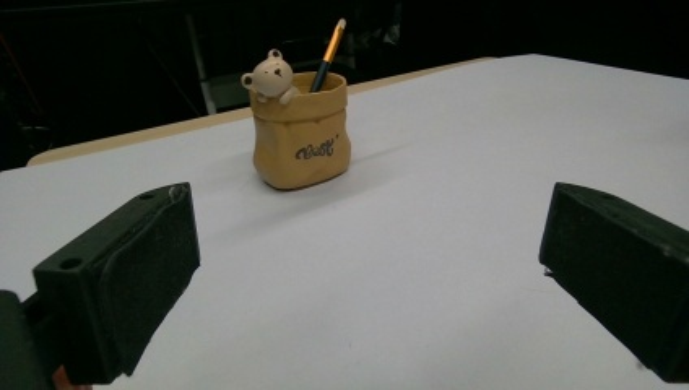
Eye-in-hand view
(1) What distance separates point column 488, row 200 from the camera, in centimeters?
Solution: Roughly 26.8 cm.
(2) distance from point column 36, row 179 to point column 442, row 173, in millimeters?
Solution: Roughly 375 mm.
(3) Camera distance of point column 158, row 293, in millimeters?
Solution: Roughly 74 mm.
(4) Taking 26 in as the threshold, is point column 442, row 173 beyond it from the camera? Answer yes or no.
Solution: No.
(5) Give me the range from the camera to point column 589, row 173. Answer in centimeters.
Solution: Roughly 29.4 cm.
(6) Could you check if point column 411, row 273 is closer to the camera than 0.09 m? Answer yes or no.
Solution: No.
